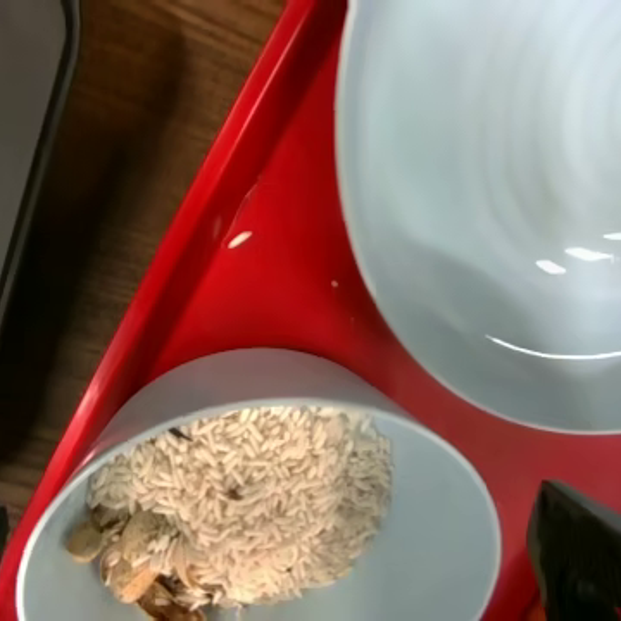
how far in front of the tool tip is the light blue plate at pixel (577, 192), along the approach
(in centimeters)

The light blue plate at pixel (577, 192): 8.3 centimeters.

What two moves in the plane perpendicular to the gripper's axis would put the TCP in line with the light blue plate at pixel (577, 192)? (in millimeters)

To line the gripper up with the light blue plate at pixel (577, 192) in its own frame, it should move 87 millimeters to the right and 34 millimeters up.

